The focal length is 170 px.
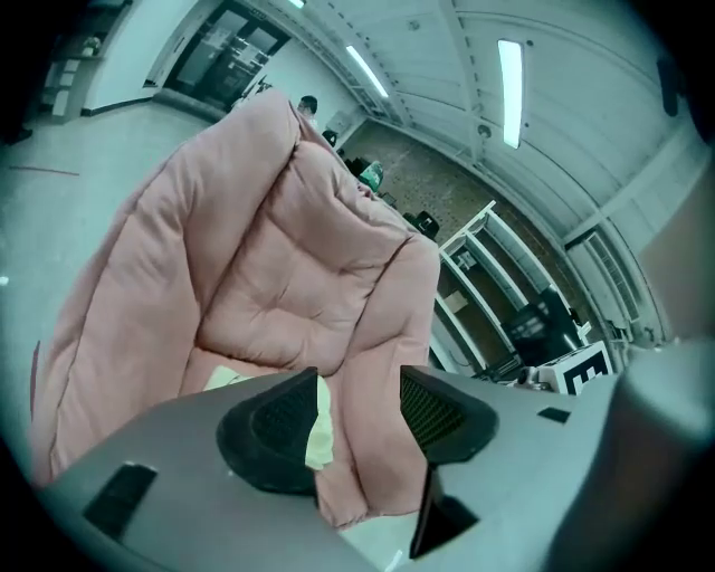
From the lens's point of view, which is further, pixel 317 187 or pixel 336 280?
pixel 336 280

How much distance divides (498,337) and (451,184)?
8.703ft

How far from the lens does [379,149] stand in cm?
345.1

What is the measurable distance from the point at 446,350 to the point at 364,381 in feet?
7.758

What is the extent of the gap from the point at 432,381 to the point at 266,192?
14.30 inches

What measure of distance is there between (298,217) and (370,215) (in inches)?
6.56

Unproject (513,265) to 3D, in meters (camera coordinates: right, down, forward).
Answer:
(2.315, -0.299, 2.002)

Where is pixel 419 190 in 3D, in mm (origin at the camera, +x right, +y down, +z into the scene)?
(1165, -1827, 2896)

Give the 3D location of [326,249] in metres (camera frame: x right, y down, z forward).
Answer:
(-0.074, -0.082, 0.378)

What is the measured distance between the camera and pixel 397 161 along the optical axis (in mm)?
3183

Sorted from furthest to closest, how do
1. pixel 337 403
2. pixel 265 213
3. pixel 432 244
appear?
pixel 432 244
pixel 337 403
pixel 265 213

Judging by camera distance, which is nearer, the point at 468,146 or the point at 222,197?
the point at 222,197

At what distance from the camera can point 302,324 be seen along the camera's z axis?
390 millimetres

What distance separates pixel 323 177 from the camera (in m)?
0.298

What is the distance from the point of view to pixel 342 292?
1.390 ft

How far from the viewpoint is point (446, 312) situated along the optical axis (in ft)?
6.854

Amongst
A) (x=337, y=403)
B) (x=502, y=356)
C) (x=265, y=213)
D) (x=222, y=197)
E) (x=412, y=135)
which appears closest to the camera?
(x=222, y=197)

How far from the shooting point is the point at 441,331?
90.39 inches

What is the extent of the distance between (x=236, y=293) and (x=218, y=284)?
0.124 ft

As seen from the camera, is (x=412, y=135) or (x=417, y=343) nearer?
(x=417, y=343)

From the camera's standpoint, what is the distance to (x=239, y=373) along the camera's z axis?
0.282 metres

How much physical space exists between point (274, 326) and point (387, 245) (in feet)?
1.122

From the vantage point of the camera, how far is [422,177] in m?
2.872
